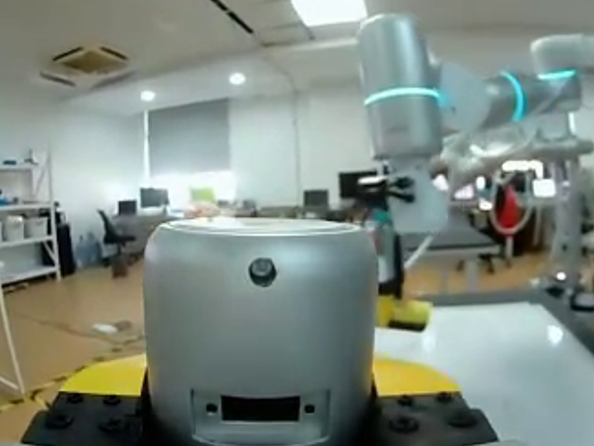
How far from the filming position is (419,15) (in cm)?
324.1

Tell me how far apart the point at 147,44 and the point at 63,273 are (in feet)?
10.40

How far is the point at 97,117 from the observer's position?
203.25 inches

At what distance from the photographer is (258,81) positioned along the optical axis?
4.87m

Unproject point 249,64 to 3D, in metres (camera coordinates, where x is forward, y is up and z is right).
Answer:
(4.258, 1.853, -0.542)

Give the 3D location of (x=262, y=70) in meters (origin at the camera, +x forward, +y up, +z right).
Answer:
(4.489, 1.872, -0.410)

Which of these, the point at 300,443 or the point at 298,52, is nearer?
the point at 300,443

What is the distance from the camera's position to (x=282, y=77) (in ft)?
15.85

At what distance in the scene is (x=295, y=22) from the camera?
340.0cm

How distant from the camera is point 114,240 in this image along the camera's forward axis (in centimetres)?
516.4

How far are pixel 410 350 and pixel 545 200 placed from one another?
452.2cm

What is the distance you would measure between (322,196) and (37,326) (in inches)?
150.00

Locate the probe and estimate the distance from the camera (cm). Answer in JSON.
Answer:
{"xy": [258, 362], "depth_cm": 7.0}

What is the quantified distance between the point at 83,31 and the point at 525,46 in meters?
4.82

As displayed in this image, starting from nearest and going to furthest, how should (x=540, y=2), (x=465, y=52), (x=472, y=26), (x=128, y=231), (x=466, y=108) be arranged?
1. (x=466, y=108)
2. (x=540, y=2)
3. (x=472, y=26)
4. (x=465, y=52)
5. (x=128, y=231)

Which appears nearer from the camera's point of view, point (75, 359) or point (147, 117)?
point (75, 359)

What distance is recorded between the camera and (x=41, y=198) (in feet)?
14.24

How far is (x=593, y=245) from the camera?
3.22 m
